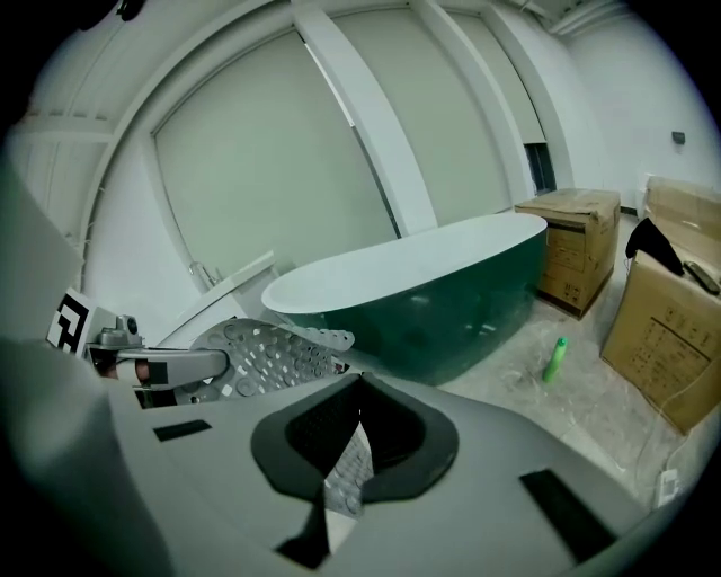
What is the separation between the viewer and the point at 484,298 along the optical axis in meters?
0.444

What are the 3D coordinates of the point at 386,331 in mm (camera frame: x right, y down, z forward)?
(62, 98, 410)

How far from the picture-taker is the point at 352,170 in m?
0.958

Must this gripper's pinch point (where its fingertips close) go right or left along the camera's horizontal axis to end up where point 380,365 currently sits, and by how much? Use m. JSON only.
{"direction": "right", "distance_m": 0.066}

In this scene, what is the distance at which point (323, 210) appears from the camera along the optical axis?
1042mm

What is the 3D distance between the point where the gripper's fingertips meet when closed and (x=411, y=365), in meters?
0.488

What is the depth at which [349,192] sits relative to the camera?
1.012m

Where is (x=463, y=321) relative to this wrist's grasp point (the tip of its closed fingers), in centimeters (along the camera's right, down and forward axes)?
(31.1, 3.5, 35.6)

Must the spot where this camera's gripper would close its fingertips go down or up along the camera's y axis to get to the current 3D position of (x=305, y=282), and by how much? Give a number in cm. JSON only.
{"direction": "up", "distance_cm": 10.1}

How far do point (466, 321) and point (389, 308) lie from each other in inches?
11.04

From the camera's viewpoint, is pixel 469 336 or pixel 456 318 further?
pixel 469 336

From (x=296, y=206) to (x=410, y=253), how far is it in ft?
2.576

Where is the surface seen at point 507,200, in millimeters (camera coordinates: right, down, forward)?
(1145, -725, 1002)

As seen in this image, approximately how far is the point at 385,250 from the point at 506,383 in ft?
2.865

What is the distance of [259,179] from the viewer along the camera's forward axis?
2.976 feet

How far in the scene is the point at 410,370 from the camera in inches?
21.23

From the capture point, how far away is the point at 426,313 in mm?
407

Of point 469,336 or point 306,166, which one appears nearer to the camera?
point 469,336

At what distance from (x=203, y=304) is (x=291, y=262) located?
0.661 metres

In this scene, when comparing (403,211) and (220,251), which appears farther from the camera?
(220,251)

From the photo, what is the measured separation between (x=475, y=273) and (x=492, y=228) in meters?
0.641

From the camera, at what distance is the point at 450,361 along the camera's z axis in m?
0.568

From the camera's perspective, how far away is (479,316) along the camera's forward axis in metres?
0.476

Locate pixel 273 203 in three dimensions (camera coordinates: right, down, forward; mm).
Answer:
(-588, -589, 984)

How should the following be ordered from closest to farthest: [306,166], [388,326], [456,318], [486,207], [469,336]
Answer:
[388,326] < [456,318] < [469,336] < [306,166] < [486,207]

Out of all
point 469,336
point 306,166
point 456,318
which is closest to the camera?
point 456,318

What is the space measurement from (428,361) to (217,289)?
83.0 centimetres
